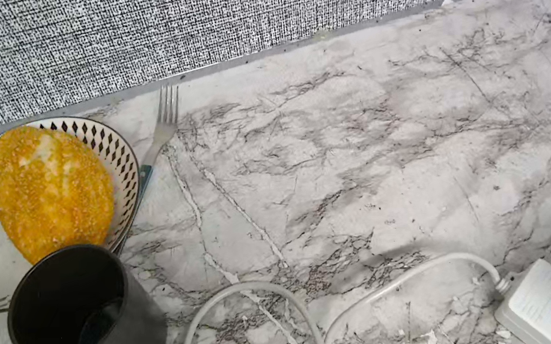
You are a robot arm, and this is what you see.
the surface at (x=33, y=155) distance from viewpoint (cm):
36
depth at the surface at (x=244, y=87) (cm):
51
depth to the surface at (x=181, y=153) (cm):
45
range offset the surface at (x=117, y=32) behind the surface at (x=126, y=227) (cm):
12
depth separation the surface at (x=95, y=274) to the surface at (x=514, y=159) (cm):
11
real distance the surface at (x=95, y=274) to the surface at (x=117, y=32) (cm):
30
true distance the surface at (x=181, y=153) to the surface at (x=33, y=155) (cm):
14
